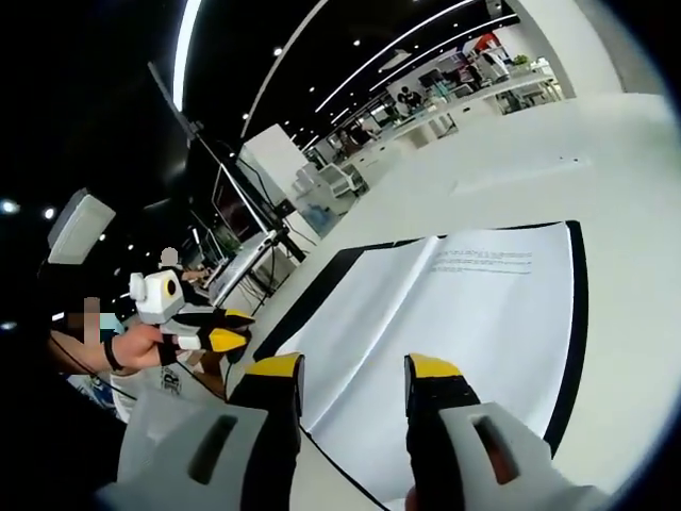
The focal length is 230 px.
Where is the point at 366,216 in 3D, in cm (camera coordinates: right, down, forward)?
(4.7, -12.2, 62.3)

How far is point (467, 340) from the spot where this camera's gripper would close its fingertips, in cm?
10.2

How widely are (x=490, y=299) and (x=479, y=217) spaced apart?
16.2 centimetres

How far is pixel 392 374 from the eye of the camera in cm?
18.5

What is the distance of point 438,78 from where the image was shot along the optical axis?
12.120 ft

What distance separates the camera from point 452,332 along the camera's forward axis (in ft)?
0.585

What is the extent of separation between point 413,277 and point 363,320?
8.4 centimetres

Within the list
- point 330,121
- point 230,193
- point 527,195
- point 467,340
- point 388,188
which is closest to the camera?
point 467,340

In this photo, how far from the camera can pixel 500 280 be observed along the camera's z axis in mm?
183

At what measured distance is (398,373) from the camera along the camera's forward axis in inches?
7.15

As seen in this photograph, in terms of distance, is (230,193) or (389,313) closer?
(389,313)

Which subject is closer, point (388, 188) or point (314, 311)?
point (314, 311)

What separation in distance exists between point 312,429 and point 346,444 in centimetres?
5.1

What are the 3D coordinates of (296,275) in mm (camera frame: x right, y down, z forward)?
(-151, 42, 621)

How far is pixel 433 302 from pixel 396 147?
255.1 cm

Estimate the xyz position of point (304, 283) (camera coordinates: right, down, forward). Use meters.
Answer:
(-0.107, 0.056, 0.525)

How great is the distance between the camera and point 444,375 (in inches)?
3.46

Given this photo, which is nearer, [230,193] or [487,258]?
[487,258]

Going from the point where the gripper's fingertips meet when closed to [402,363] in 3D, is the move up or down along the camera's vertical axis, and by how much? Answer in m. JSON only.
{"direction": "down", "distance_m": 0.033}

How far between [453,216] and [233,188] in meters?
0.537

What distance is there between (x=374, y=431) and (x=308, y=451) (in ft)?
0.281

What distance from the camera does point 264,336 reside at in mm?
441

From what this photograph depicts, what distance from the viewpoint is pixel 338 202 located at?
3.663 m

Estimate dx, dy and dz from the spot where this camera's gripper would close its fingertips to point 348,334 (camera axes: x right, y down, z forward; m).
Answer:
(-0.006, 0.034, 0.152)

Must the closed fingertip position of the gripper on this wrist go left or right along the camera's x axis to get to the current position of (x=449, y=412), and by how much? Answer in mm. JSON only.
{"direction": "right", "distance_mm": 32}

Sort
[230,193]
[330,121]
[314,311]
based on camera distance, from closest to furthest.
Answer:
1. [314,311]
2. [230,193]
3. [330,121]

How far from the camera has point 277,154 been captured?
13.601 feet
